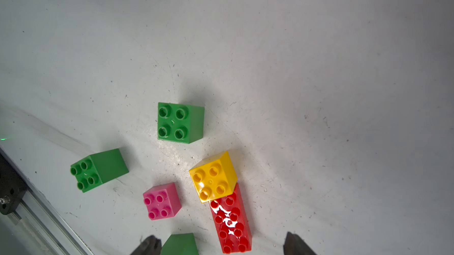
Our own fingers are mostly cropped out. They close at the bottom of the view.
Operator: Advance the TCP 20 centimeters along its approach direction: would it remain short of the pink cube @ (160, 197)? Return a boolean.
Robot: False
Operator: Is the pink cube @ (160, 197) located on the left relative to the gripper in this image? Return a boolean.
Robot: True
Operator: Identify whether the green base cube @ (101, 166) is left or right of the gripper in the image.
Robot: Left.
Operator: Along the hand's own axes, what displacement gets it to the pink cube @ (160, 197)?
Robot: 69 millimeters to the left / 43 millimeters down / 84 millimeters forward.
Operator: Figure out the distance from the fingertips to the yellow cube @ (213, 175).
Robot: About 62 millimeters.
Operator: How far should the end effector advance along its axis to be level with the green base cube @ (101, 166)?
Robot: About 93 millimeters.
